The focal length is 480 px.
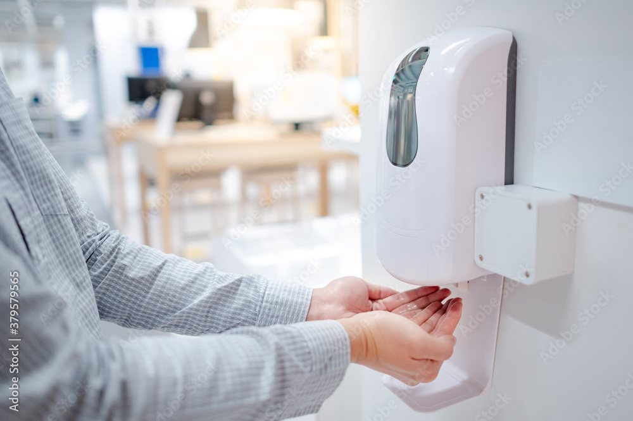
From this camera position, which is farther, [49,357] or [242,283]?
[242,283]

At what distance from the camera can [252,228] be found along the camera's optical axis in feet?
5.22

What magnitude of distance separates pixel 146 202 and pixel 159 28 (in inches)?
191

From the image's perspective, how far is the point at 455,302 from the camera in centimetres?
64

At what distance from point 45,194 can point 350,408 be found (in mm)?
716

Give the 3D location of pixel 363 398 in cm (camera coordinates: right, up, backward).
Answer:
(9, -37, -95)

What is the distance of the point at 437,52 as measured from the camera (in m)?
0.55

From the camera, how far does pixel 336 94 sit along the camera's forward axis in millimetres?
3340

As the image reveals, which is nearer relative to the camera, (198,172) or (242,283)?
(242,283)

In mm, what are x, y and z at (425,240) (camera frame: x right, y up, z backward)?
(133, -37, -587)

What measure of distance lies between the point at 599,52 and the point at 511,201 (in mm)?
165

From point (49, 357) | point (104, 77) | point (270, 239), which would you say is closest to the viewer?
point (49, 357)

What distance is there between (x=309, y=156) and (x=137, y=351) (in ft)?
9.27

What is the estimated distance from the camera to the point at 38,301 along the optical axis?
442 millimetres

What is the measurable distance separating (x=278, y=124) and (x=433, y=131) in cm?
283

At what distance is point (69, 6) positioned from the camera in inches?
306

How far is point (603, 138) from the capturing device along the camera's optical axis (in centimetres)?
47

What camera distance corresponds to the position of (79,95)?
887 cm

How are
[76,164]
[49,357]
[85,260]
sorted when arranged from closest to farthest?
[49,357]
[85,260]
[76,164]

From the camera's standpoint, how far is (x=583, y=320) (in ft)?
1.72

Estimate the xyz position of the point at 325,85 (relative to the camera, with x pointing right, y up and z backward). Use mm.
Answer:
(61, 828, -3197)

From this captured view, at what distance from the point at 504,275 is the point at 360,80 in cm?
47

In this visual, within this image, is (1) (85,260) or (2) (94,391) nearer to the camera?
(2) (94,391)
